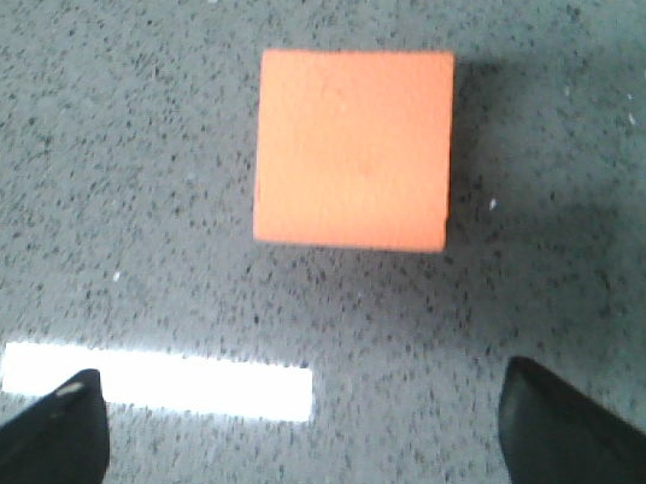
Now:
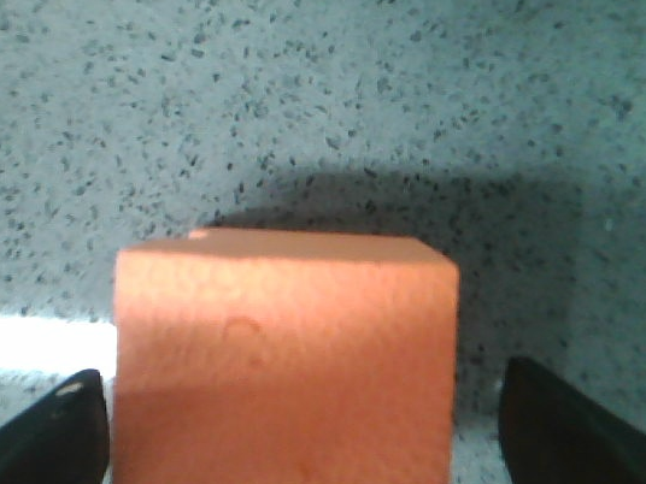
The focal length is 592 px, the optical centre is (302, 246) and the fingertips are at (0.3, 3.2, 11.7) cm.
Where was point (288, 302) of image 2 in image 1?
[357, 77]
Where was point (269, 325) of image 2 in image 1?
[346, 90]
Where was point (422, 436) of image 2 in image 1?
[432, 149]
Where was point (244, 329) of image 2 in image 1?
[332, 92]
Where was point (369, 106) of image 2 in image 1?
[404, 16]
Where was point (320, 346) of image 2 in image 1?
[374, 101]
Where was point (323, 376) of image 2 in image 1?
[375, 118]
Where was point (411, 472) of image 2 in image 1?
[426, 170]
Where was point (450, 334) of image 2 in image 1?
[448, 92]
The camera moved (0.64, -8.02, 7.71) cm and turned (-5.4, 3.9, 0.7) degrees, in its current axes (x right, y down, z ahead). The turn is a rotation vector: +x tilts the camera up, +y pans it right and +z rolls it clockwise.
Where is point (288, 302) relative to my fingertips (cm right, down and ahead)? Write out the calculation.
Match in image 1: (357, 77)
Lens distortion: small
Without the rotation = (357, 77) rotated by (5.4, -3.9, -0.7) degrees = (315, 15)
Shift in y = 15 - 302 = -287 px
Pixels from centre = 15 - 246 = -231 px
Depth = (focal length * move down - pixels from centre * move ahead) / shift = (592 * (-8.02) - (-231) * 7.71) / (-287) = (-4747.84 - (-1781.01)) / (-287) = -2966.83 / (-287) = 10.3 cm
Right of the camera = (x - centre x) * depth / focal length = (288 - 302) * 10.3 / 592 = -0.2 cm
Down from the camera = (y - centre y) * depth / focal length = (302 - 246) * 10.3 / 592 = 1.0 cm
Offset = (right, down, depth) - fingertips = (-0.2, 1.0, 10.3) - (0.3, 3.2, 11.7) = (-0.5, -2.2, -1.4) cm
Between the fingers? no
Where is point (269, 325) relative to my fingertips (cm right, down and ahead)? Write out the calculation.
Match in image 1: (346, 90)
Lens distortion: small
Without the rotation = (346, 90) rotated by (5.4, -3.9, -0.7) degrees = (304, 29)
Shift in y = 29 - 325 = -296 px
Pixels from centre = 29 - 246 = -217 px
Depth = (focal length * move down - pixels from centre * move ahead) / shift = (592 * (-8.02) - (-217) * 7.71) / (-296) = (-4747.84 - (-1673.07)) / (-296) = -3074.77 / (-296) = 10.4 cm
Right of the camera = (x - centre x) * depth / focal length = (269 - 302) * 10.4 / 592 = -0.6 cm
Down from the camera = (y - centre y) * depth / focal length = (325 - 246) * 10.4 / 592 = 1.4 cm
Offset = (right, down, depth) - fingertips = (-0.6, 1.4, 10.4) - (0.3, 3.2, 11.7) = (-0.9, -1.8, -1.3) cm
Between the fingers? no
